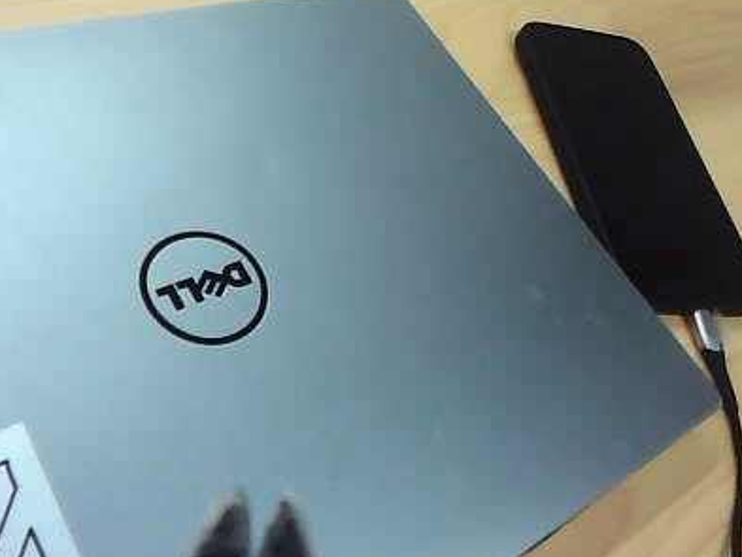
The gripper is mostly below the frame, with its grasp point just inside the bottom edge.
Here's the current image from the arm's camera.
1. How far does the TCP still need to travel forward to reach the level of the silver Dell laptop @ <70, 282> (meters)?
0.139 m
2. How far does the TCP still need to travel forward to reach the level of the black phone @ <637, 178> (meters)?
0.285 m
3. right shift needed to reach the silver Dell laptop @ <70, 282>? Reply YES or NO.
NO
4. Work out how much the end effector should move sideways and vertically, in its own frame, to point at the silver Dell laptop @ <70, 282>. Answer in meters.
0.070 m to the left, 0.064 m down
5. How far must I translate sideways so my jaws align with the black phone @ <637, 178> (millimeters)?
143 mm to the right
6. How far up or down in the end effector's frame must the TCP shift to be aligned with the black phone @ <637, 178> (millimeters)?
107 mm down
